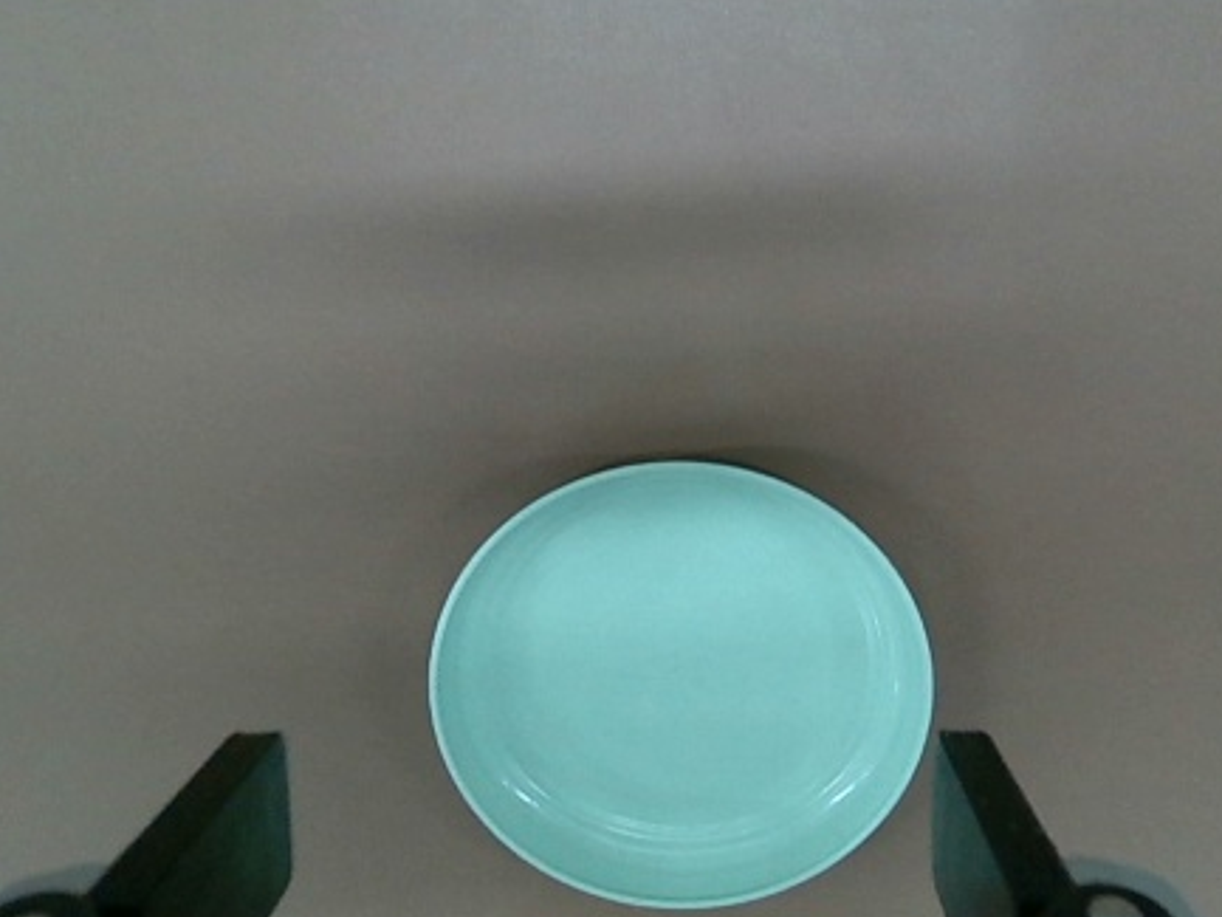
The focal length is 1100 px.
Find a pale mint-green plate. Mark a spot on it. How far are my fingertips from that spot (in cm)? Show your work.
Where the fingertips would meet: pixel (614, 755), depth ≈ 16.4 cm
Pale mint-green plate: pixel (684, 656), depth ≈ 44.8 cm
Forward = object depth - fingertip depth = 44.8 - 16.4 = 28.4 cm
Right of the fingertips ≈ 1.1 cm
Down from the fingertips ≈ 6.6 cm
Straight-line distance = sqrt(forward^2 + right^2 + down^2) = sqrt(28.4^2 + 1.1^2 + 6.6^2) = 29.2 cm
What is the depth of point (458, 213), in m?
0.410
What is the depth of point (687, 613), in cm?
44.4
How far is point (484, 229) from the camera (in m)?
0.411
